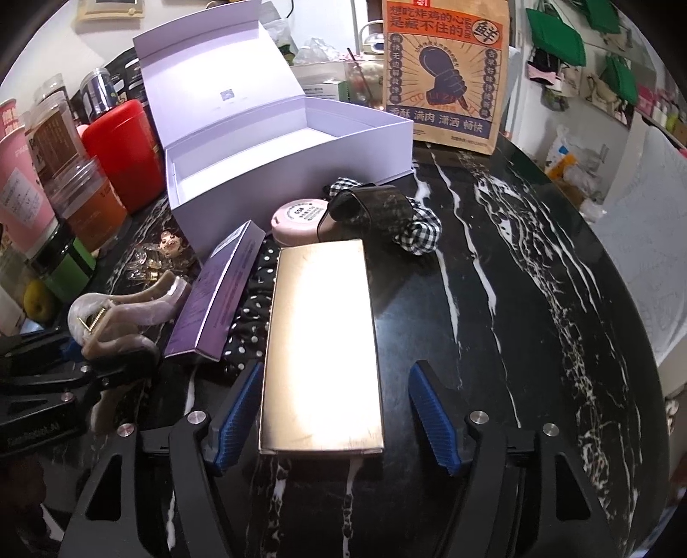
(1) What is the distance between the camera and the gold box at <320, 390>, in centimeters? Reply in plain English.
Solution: In camera coordinates, the gold box at <320, 390> has a depth of 9.0 cm.
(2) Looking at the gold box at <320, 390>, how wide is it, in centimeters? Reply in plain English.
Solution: The true width of the gold box at <320, 390> is 4.3 cm.
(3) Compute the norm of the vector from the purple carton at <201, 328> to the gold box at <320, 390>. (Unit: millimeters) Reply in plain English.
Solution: From the purple carton at <201, 328> to the gold box at <320, 390> it is 65 mm.
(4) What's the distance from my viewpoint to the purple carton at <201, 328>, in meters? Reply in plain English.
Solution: From the lens, the purple carton at <201, 328> is about 0.113 m away.
